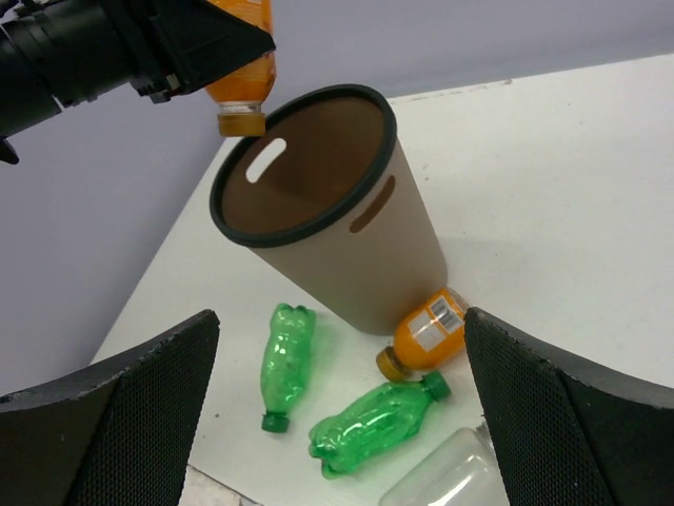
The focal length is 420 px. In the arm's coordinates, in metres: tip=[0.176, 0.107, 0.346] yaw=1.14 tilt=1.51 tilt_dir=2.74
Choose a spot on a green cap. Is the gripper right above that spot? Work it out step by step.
Green cap: pixel (434, 382)
Spot straight below the gripper: (504, 462)
Gap right in the image ≈ -0.048 m
Gap up in the image ≈ 0.075 m
Image right, in the arm's axes = (cos(yaw), sin(yaw)) = (cos(1.14), sin(1.14)) = (0.418, 0.909)
Image up, in the arm's axes = (-sin(yaw), cos(yaw)) = (-0.909, 0.418)
Move = gap right × image right + gap up × image up = -0.048 × (0.418, 0.909) + 0.075 × (-0.909, 0.418) = (-0.088, -0.012) m
Target = tip + move = (0.176, 0.107) + (-0.088, -0.012) = (0.088, 0.095) m
Length of the move = √((-0.088)² + (-0.012)²) = 0.089 m
Lined up (within 0.02 m)? 0.089 ≥ 0.02, so no
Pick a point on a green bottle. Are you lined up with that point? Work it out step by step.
Green bottle: pixel (390, 413)
Spot straight below the gripper: (504, 462)
Gap right in the image ≈ -0.097 m
Gap up in the image ≈ 0.049 m
Image right, in the arm's axes = (cos(yaw), sin(yaw)) = (cos(1.14), sin(1.14)) = (0.418, 0.909)
Image up, in the arm's axes = (-sin(yaw), cos(yaw)) = (-0.909, 0.418)
Move = gap right × image right + gap up × image up = -0.097 × (0.418, 0.909) + 0.049 × (-0.909, 0.418) = (-0.085, -0.068) m
Target = tip + move = (0.176, 0.107) + (-0.085, -0.068) = (0.091, 0.039) m
Length of the move = √((-0.085)² + (-0.068)²) = 0.109 m
Lined up (within 0.02 m)? 0.109 ≥ 0.02, so no
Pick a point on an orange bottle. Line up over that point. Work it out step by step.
Orange bottle: pixel (429, 336)
Spot straight below the gripper: (504, 462)
Gap right in the image ≈ -0.041 m
Gap up in the image ≈ 0.115 m
Image right, in the arm's axes = (cos(yaw), sin(yaw)) = (cos(1.14), sin(1.14)) = (0.418, 0.909)
Image up, in the arm's axes = (-sin(yaw), cos(yaw)) = (-0.909, 0.418)
Move = gap right × image right + gap up × image up = -0.041 × (0.418, 0.909) + 0.115 × (-0.909, 0.418) = (-0.122, 0.011) m
Target = tip + move = (0.176, 0.107) + (-0.122, 0.011) = (0.054, 0.118) m
Length of the move = √((-0.122)² + 0.011²) = 0.122 m
Lined up already (within 0.02 m)? 0.122 ≥ 0.02, so no
